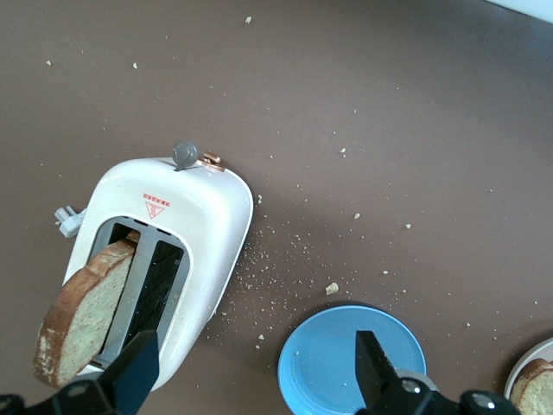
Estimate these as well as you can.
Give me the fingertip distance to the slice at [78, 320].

about 160 mm

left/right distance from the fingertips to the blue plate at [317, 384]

64 mm right

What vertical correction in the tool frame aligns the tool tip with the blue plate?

211 mm down

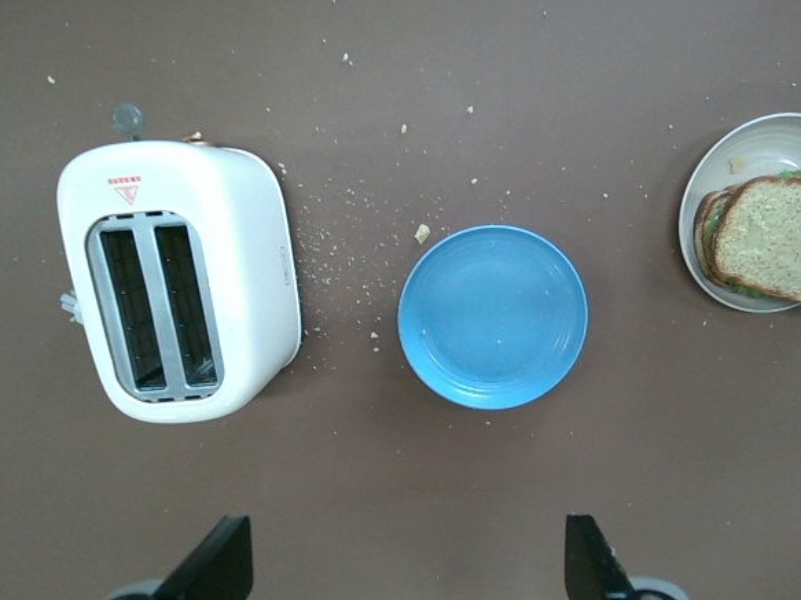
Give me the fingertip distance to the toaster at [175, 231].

about 348 mm

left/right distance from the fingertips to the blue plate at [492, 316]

61 mm right

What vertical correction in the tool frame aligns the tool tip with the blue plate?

36 mm up

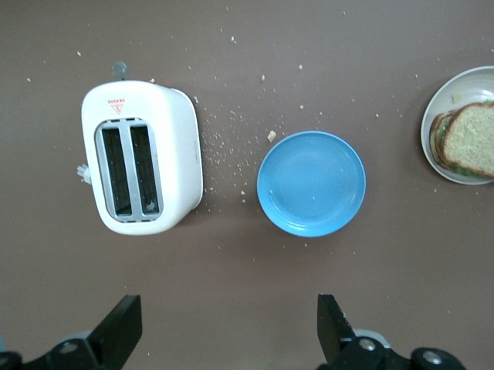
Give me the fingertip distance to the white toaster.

about 330 mm

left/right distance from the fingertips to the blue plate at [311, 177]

126 mm right

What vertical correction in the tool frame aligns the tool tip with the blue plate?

47 mm up

